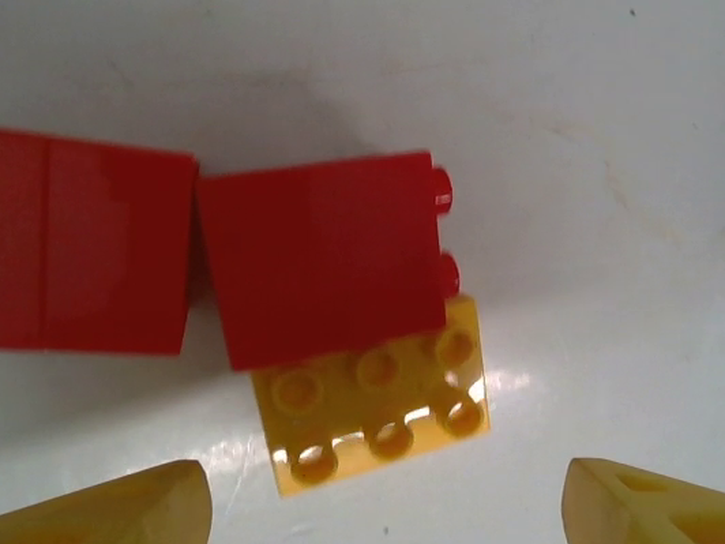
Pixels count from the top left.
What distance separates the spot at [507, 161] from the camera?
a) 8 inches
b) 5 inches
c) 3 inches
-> b
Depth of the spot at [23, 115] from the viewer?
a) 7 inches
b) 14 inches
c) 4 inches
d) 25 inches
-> c
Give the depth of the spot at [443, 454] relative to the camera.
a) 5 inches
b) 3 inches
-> a
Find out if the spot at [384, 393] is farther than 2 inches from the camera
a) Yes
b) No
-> a
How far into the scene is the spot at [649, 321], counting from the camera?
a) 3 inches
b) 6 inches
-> b
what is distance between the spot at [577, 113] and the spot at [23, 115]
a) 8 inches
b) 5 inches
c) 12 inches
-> b
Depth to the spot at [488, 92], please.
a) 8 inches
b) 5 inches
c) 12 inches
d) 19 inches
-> b
